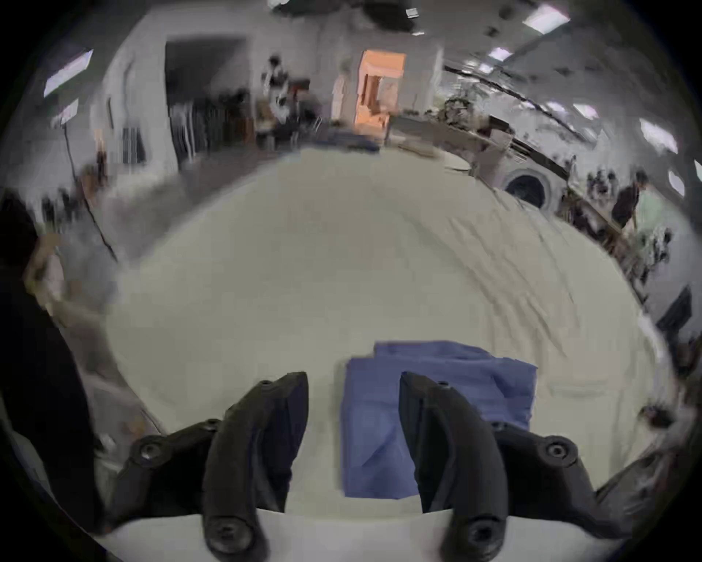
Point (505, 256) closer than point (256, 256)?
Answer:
no
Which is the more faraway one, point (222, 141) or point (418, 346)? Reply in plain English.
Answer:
Of point (222, 141) and point (418, 346), the more distant from the viewpoint is point (222, 141).
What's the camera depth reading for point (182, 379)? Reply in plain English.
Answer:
The camera sees point (182, 379) at a depth of 7.4 inches.
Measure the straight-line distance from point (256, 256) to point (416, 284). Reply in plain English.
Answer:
The direct distance between point (256, 256) and point (416, 284) works out to 10.4 inches.
